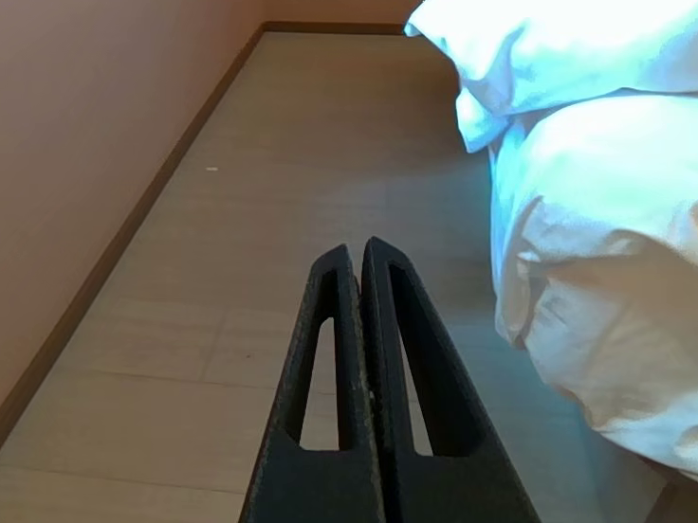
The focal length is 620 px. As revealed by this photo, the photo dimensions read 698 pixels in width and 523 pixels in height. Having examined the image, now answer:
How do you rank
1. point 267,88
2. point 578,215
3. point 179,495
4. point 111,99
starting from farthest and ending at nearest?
point 267,88
point 111,99
point 179,495
point 578,215

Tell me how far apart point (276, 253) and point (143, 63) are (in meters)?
0.512

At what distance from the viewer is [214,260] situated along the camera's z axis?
4.078ft

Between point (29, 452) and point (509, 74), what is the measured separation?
0.804 meters

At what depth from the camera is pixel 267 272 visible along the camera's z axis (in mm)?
1217

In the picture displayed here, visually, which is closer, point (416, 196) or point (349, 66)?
point (416, 196)

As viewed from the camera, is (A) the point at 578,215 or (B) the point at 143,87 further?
(B) the point at 143,87

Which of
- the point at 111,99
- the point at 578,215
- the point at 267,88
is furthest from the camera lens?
the point at 267,88

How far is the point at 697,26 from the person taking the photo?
46.2cm

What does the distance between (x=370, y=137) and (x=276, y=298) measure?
0.710 meters

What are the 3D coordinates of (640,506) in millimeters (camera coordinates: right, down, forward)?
(326, 275, 695)

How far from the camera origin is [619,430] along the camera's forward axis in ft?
1.782

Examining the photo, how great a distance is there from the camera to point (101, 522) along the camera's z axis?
77.8 cm

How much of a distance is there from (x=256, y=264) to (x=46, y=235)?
403mm

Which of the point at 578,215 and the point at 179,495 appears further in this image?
the point at 179,495

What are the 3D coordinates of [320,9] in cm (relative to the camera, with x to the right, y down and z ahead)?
(-11.4, -98.9, 245.4)

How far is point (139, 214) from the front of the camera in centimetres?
133.2

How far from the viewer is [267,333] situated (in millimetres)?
1075

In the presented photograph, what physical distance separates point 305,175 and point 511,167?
0.961 metres

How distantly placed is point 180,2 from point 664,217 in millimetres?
1412

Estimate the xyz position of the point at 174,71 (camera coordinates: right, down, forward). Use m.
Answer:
(-0.431, -0.471, 1.522)

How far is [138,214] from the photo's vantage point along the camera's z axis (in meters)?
1.332

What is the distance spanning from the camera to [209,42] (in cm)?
178.4
